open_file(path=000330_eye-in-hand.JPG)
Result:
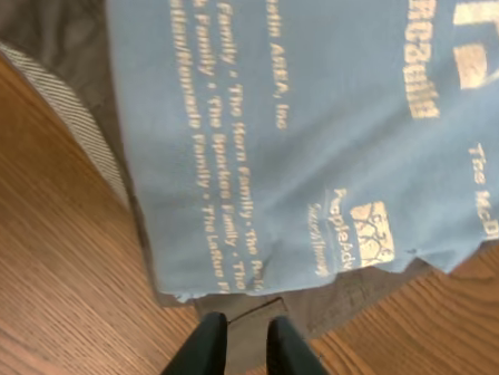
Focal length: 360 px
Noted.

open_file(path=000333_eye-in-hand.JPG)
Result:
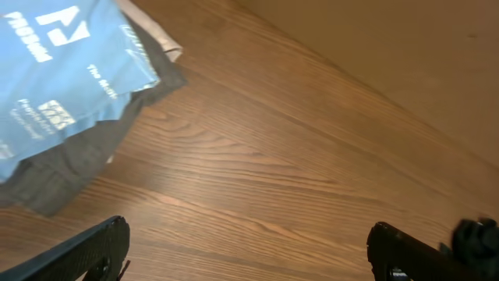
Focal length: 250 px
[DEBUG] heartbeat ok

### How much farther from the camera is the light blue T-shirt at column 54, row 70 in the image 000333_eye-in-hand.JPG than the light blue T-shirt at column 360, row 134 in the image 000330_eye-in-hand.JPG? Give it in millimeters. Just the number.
120

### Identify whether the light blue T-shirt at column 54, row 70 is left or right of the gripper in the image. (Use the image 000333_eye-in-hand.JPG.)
left

